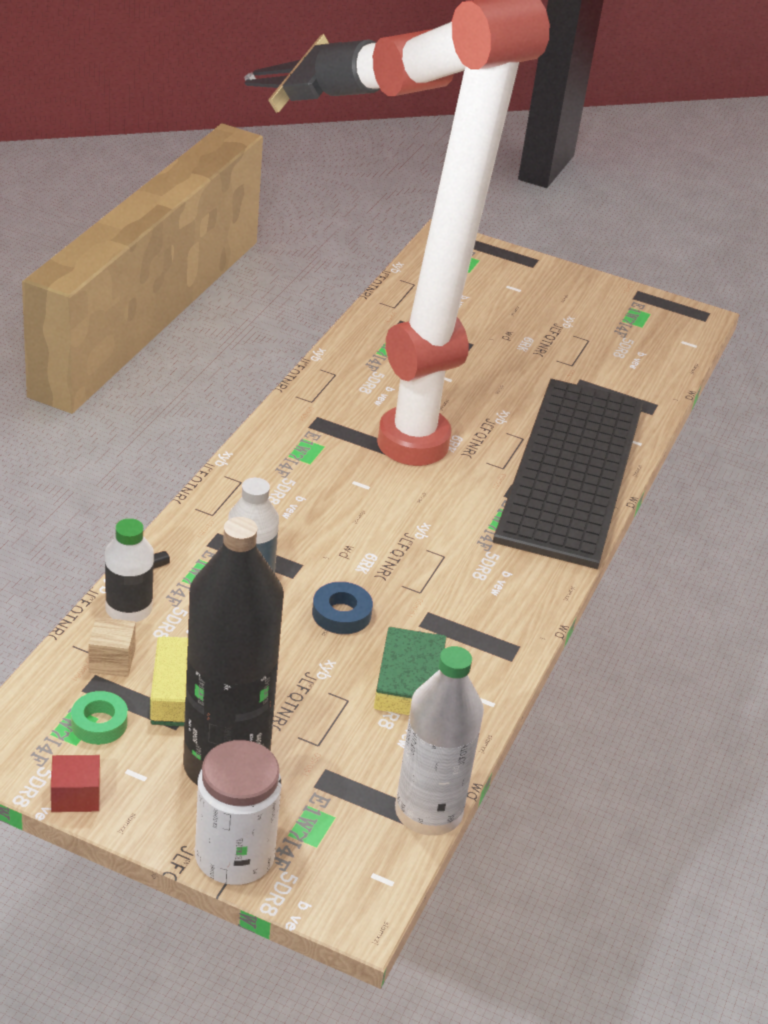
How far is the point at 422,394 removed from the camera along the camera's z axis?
206.4 centimetres

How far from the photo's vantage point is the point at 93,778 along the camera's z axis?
1.62 metres

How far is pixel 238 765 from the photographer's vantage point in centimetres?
153.1

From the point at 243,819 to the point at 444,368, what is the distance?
724 millimetres

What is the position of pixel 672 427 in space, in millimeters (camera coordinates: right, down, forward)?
(386, -113, 2238)

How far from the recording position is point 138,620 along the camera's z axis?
1845 mm

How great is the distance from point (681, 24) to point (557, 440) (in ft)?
8.42

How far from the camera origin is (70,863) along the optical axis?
7.739ft

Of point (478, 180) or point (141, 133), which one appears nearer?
point (478, 180)

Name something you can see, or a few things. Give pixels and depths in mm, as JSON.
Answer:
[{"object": "bottle", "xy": [129, 573], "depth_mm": 1797}]

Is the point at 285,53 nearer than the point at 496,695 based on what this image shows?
No

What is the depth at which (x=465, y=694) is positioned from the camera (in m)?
1.56

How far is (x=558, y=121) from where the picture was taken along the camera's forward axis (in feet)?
12.94

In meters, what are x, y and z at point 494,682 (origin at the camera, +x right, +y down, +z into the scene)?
(0.121, 0.186, 1.829)

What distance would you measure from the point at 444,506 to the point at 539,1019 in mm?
722

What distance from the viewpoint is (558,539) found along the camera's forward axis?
2.00m

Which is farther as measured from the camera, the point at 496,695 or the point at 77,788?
the point at 496,695

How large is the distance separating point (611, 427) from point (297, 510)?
0.45m
